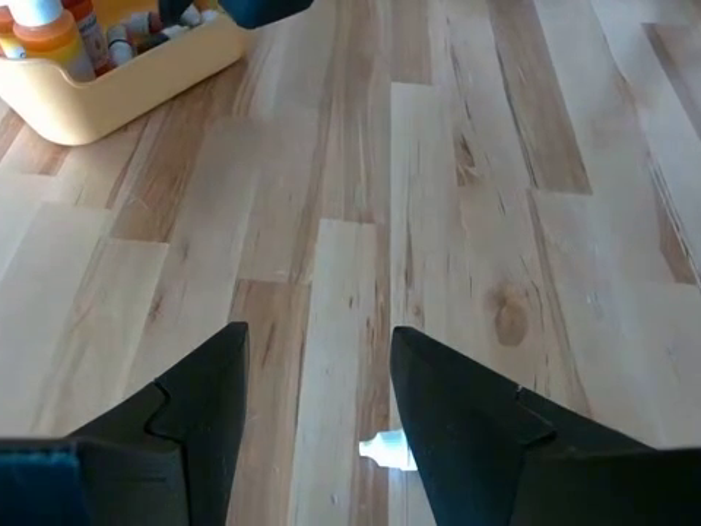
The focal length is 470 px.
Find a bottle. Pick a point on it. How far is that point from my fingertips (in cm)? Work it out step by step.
Where the fingertips would meet: pixel (330, 349), depth ≈ 11.0 cm
Bottle: pixel (51, 48), depth ≈ 27.3 cm
Ahead = object depth - fingertip depth = 27.3 - 11.0 = 16.3 cm
Right of the fingertips ≈ -14.7 cm
Down from the fingertips ≈ -14.6 cm
Total distance = √(ahead² + right² + down²) = √(16.3² + (-14.7)² + (-14.6)²) = 26.4 cm
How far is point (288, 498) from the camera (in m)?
0.209
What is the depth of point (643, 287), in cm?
27.0
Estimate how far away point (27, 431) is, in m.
0.225
